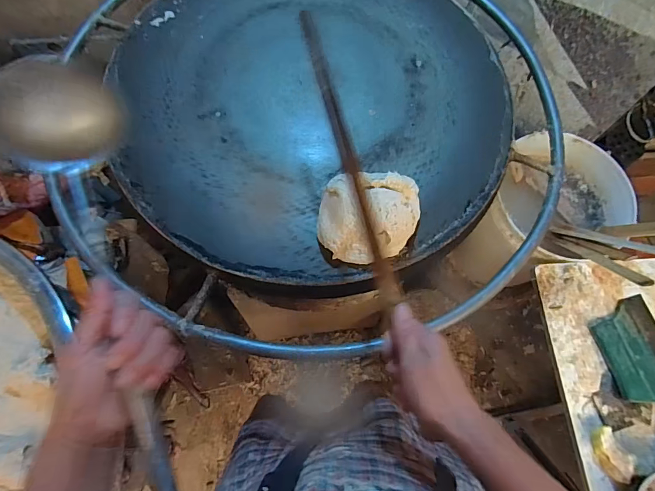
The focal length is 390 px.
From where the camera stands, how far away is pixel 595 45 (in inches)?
30.88

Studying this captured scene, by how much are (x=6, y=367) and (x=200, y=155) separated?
396mm

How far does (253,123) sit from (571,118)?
0.790 metres

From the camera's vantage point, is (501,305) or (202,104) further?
(501,305)

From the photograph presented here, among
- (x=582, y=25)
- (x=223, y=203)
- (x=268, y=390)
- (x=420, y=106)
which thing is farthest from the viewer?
(x=268, y=390)

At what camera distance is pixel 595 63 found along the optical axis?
0.803 meters

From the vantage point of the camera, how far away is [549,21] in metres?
0.811

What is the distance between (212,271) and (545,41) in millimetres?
870

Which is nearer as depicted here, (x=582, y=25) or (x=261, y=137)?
(x=261, y=137)

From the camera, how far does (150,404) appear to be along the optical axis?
1.072 feet

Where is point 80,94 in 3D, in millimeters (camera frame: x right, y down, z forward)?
(-205, -127, 321)

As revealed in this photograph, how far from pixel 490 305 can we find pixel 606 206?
35.3cm

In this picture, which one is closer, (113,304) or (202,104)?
(113,304)

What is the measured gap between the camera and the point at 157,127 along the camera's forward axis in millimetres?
578

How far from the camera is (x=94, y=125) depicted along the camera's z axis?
1.103 feet

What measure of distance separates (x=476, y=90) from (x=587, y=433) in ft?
1.889

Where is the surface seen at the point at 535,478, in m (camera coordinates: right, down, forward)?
(0.170, 0.190, 0.325)

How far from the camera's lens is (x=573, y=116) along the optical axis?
91.2 centimetres

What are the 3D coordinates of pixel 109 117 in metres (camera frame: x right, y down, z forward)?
(-0.196, -0.116, 0.347)

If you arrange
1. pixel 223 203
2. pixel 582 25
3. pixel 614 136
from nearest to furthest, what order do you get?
pixel 223 203 < pixel 582 25 < pixel 614 136

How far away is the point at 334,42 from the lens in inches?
24.88

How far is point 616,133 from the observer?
3.245 ft

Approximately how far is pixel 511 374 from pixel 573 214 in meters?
0.672
